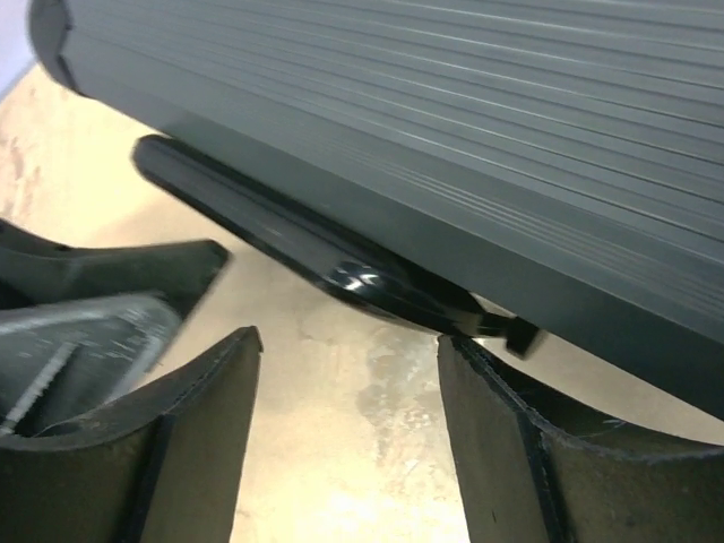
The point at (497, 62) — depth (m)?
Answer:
0.089
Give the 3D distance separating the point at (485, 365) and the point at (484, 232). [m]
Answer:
0.034
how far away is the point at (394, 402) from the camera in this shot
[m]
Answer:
0.222
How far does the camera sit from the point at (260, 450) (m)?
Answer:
0.272
